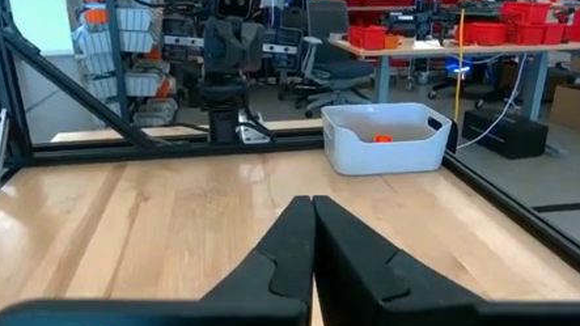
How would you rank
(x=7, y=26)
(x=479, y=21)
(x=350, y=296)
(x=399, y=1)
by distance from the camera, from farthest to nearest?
(x=399, y=1) > (x=479, y=21) > (x=7, y=26) > (x=350, y=296)

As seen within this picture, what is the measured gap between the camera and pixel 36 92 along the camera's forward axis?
3.879 m

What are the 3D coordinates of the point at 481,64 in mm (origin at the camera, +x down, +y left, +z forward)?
(-920, -1777, 3963)

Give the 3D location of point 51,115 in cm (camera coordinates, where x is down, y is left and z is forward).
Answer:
(-39.7, 200.5, 342.5)

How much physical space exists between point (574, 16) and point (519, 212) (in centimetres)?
279.6

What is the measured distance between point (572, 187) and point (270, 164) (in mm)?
2430

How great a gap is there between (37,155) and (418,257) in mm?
641

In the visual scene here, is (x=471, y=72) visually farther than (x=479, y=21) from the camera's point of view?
Yes

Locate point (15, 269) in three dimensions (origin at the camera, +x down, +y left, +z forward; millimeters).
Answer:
(116, 302, 453)

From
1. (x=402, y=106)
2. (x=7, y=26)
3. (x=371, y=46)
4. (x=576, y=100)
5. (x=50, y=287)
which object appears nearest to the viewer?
(x=50, y=287)

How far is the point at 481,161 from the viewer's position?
2.873 m

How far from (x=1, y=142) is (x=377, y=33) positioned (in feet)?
7.213

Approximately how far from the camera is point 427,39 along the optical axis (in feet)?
8.881

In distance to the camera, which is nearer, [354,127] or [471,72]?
[354,127]

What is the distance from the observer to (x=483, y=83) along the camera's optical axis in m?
4.028

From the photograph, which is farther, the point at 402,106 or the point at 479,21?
the point at 479,21

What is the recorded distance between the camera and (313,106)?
3764 mm

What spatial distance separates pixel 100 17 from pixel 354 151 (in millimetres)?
2346

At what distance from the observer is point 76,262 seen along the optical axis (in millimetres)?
467

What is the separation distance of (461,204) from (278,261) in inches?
22.90

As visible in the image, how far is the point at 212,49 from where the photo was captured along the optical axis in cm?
51.2

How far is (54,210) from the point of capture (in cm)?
57.4

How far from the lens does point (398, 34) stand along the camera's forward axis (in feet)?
8.835
